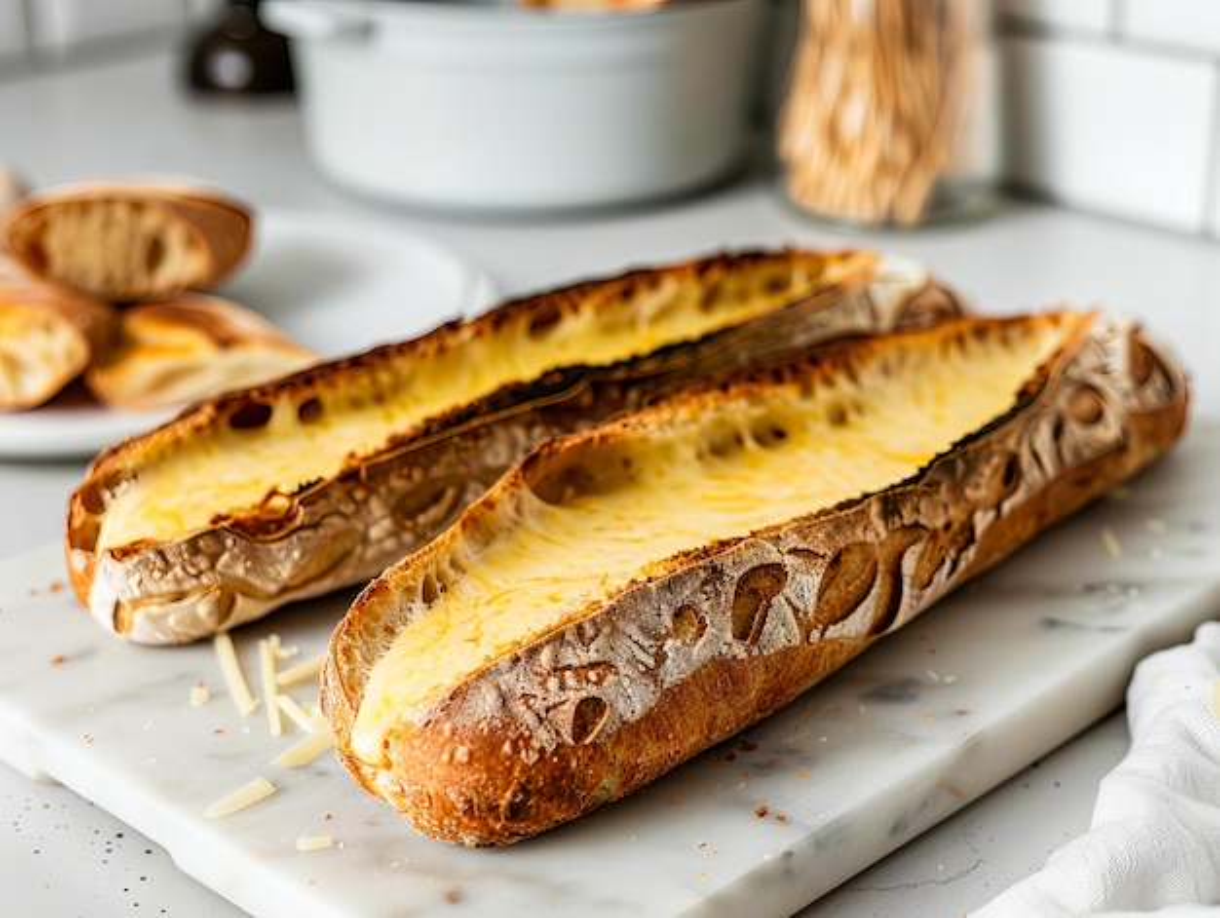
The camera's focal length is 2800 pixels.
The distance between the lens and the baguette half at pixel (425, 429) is 84.0 centimetres.
